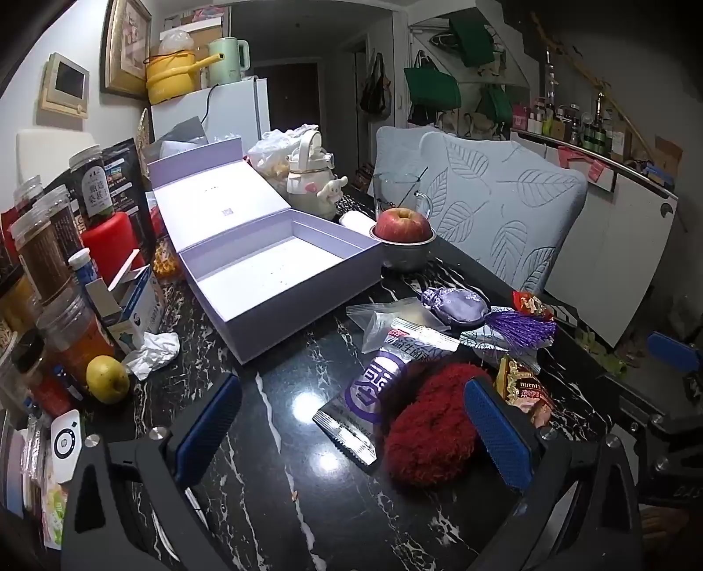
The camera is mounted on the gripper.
Query: Work out how far the red fluffy pouch at (429, 433) is from the camera's viewpoint. Give it in cm. Format: JSON
Result: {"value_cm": 15.1}
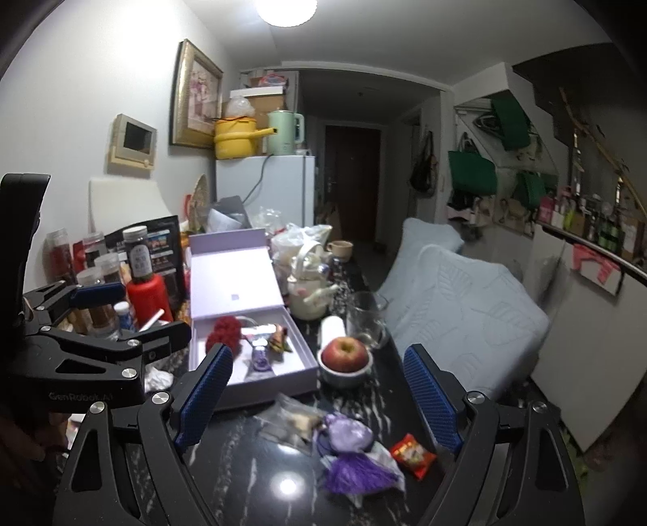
Query: Work out how far the red candy packet at (412, 452) is from the camera's viewpoint. Give it in cm. Format: JSON
Result: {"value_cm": 26.1}
